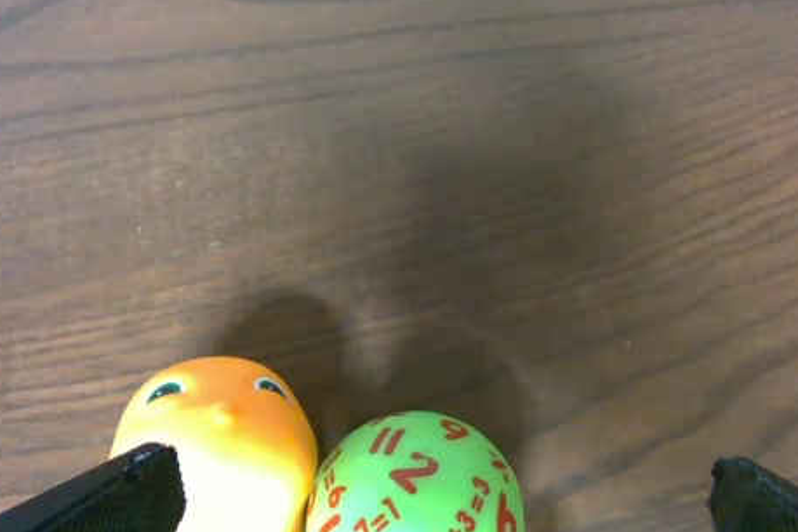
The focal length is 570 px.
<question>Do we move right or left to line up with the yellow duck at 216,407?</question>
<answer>Left.</answer>
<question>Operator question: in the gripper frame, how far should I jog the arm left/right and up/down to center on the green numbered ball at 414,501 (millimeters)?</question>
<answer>You'd move 7 mm to the left and 40 mm down.</answer>
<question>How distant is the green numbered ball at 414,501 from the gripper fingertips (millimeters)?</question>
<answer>Approximately 57 mm.</answer>
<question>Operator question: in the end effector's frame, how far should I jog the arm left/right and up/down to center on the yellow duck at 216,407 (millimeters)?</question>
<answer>To center the yellow duck at 216,407 on the tool axis, the gripper moves 63 mm to the left and 24 mm down.</answer>
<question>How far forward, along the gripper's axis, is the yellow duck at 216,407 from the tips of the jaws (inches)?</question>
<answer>2.2 in ahead.</answer>
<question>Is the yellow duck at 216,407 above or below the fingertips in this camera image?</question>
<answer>In the camera image, the yellow duck at 216,407 is above the fingertips.</answer>
